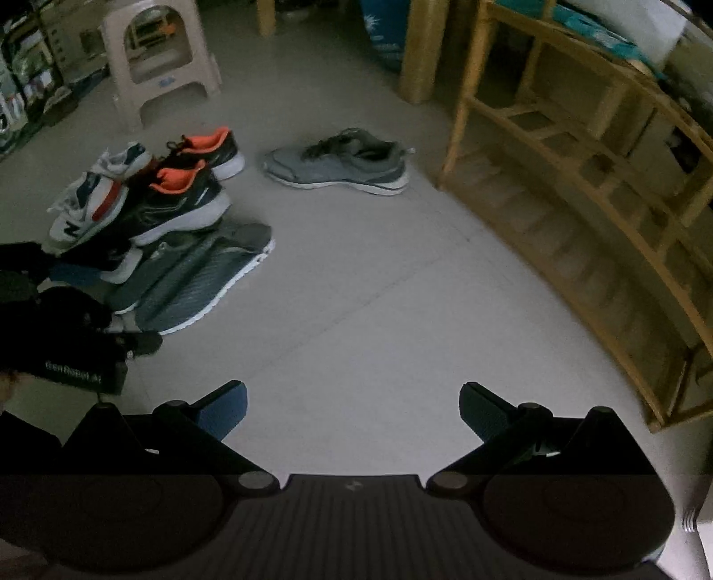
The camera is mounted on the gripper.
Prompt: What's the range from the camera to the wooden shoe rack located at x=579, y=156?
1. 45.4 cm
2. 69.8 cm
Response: 1.

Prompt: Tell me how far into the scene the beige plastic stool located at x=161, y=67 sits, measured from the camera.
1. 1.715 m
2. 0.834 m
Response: 2.

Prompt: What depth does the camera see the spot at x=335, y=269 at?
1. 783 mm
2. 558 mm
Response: 2.

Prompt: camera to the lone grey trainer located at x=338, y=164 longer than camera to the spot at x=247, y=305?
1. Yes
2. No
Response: 1.

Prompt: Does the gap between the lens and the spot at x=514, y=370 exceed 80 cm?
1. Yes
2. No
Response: 2.

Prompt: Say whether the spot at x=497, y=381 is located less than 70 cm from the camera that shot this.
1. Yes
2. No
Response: 1.

